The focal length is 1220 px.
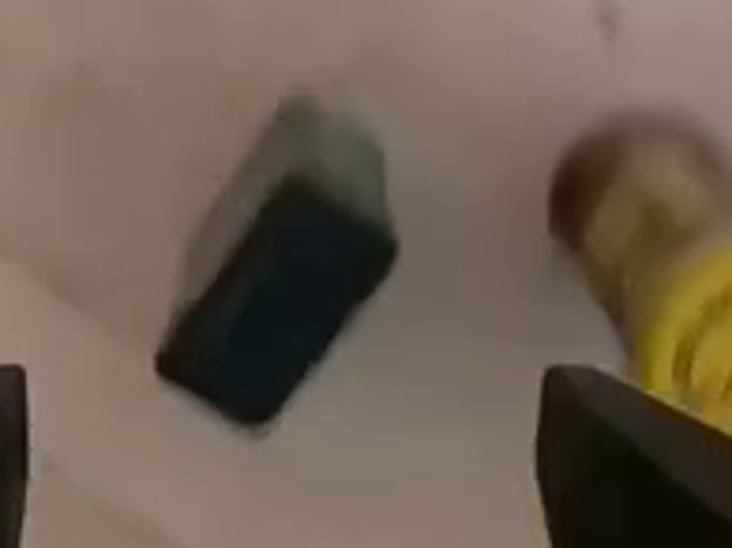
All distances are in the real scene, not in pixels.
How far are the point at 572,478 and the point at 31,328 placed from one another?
10.85 inches

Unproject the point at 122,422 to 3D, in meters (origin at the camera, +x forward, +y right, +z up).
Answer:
(0.364, -0.074, -0.045)

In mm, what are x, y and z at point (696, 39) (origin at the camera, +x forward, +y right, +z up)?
(329, 84, 61)

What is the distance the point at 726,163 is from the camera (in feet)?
1.118

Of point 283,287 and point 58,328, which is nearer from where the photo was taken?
point 283,287

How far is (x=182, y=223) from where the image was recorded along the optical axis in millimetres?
343

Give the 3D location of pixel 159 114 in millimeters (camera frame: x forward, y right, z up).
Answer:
(331, -58, 44)

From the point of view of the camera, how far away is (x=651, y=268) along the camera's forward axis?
26.0cm

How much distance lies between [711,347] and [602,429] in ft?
0.507

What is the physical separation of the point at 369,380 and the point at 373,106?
8.1 centimetres

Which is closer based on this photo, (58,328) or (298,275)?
(298,275)

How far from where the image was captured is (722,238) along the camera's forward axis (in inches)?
9.72

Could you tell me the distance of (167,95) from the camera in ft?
1.081

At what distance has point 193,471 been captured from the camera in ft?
1.215

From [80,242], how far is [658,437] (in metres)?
0.272

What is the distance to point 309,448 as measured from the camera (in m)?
0.368

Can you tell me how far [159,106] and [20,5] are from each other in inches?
1.86

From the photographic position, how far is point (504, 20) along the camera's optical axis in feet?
1.068

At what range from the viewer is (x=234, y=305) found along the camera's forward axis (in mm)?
264

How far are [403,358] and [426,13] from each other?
9.9 centimetres
